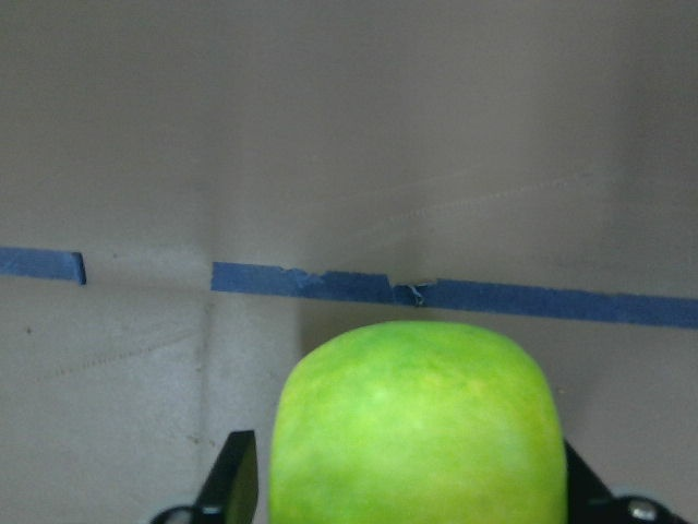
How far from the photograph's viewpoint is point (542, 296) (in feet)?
0.548

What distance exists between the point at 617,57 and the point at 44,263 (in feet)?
0.658

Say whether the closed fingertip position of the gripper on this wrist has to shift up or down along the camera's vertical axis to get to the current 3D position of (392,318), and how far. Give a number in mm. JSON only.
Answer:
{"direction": "up", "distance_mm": 39}

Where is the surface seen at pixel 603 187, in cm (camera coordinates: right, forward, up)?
(8.0, 16.2, 2.4)

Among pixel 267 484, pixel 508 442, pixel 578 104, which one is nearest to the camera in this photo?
pixel 508 442

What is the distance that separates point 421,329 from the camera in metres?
0.136

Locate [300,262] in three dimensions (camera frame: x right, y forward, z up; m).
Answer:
(-0.017, 0.170, 0.000)

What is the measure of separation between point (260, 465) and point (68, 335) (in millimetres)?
82

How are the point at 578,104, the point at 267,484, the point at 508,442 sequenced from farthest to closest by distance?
the point at 267,484, the point at 578,104, the point at 508,442

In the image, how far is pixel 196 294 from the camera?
0.174 metres

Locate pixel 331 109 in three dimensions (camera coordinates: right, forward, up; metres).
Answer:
(-0.007, 0.164, 0.049)

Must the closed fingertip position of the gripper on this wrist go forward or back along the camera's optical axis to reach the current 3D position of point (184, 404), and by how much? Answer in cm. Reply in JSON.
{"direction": "forward", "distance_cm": 1.9}

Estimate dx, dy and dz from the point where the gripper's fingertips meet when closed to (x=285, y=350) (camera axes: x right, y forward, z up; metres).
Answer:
(-0.034, 0.014, 0.027)

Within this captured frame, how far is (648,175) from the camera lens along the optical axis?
160 millimetres

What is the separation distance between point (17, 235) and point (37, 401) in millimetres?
60

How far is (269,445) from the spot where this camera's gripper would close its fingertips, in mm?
46

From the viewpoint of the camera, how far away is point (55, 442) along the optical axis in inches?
7.23

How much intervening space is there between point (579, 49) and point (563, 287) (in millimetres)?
75

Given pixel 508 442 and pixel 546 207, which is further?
pixel 546 207

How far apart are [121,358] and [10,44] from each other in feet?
0.366

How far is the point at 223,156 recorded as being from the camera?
0.549 feet

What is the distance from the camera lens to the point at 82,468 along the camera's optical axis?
0.184 m

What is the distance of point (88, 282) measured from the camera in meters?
0.175

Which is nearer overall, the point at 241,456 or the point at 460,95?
the point at 241,456

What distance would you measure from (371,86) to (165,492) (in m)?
0.159

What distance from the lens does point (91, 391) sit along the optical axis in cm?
18.0
